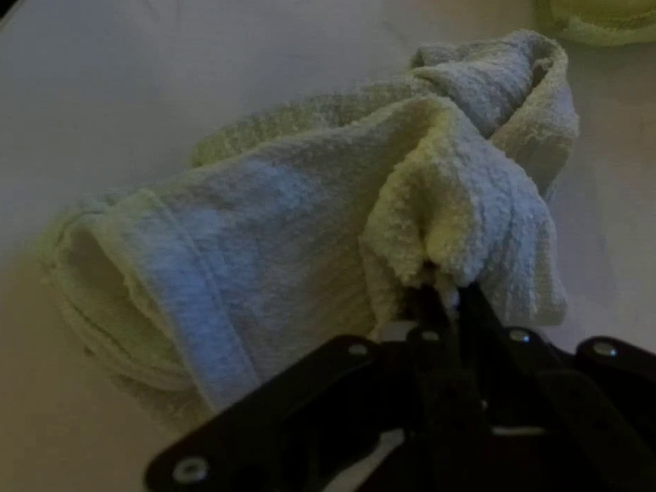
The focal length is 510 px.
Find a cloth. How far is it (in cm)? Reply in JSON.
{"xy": [364, 195], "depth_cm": 16.2}
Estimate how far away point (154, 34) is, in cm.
19.9
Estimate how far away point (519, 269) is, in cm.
15.5
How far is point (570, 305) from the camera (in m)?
0.218
